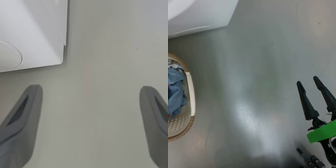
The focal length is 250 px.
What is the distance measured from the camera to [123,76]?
39.9 centimetres

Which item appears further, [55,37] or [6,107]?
[6,107]

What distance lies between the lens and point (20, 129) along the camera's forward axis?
0.075 meters

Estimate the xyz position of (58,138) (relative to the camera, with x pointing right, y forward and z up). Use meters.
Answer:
(-0.038, 0.386, -0.081)

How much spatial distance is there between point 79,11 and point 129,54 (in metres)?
0.140

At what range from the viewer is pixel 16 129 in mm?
75

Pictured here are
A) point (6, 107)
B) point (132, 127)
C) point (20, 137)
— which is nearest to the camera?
point (20, 137)

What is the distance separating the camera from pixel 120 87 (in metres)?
0.392

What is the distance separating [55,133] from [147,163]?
140mm

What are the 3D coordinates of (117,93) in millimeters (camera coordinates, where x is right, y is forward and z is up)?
(53, 390, -14)

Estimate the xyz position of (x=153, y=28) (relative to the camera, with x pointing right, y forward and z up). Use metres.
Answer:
(0.121, 0.419, 0.096)

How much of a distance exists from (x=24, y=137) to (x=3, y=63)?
35.5 centimetres

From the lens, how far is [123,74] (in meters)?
0.401

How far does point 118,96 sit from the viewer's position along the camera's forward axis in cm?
38.7

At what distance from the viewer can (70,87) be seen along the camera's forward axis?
0.415m

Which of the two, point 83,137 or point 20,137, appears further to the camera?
point 83,137

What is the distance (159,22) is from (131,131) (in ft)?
0.639

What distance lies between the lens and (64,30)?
1.423 ft

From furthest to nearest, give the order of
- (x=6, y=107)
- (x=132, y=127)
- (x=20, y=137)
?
(x=6, y=107) > (x=132, y=127) > (x=20, y=137)

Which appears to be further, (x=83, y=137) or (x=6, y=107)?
(x=6, y=107)

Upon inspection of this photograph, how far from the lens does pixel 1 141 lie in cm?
7.1

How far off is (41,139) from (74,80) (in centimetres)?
10.7

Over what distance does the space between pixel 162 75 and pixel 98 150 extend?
0.148 meters
